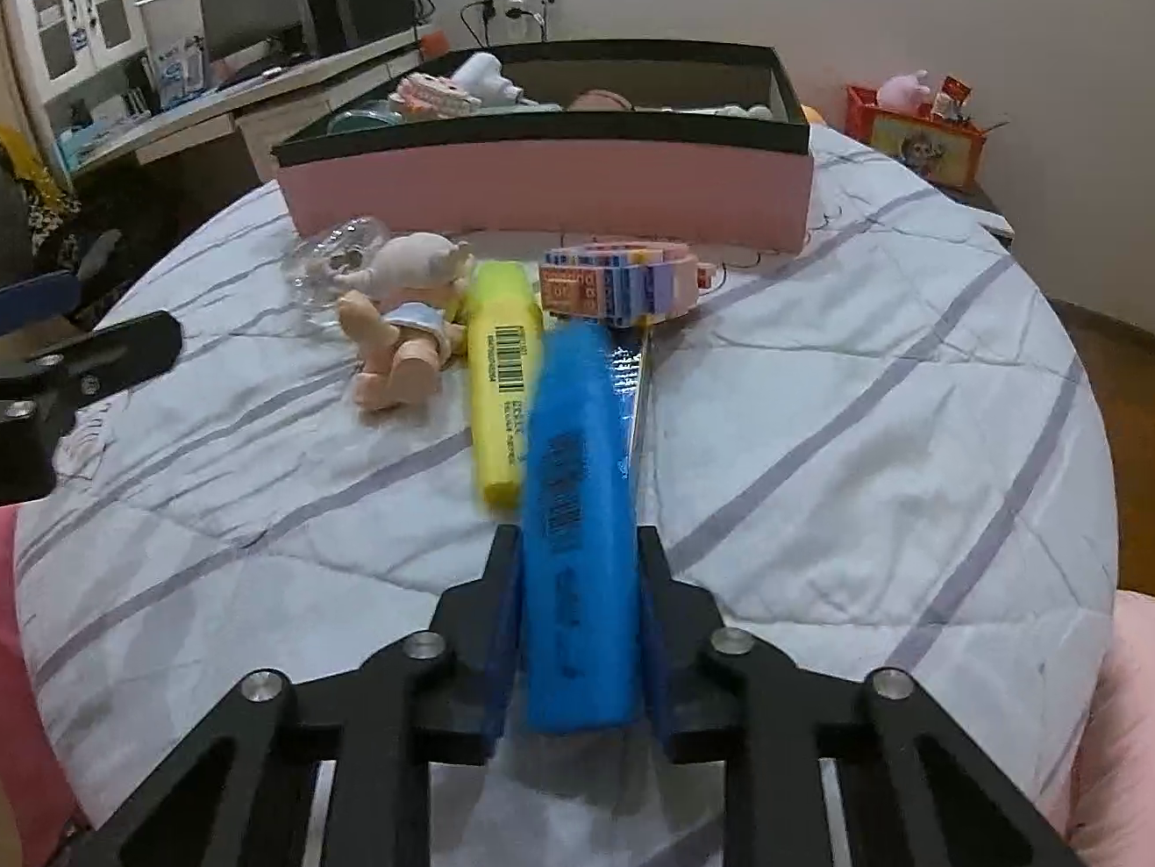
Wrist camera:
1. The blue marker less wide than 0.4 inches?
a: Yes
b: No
b
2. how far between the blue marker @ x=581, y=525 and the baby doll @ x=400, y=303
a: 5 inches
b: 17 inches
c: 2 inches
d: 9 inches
a
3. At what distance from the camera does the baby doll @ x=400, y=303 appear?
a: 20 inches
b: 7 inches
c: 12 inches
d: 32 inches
b
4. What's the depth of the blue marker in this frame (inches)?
4 inches.
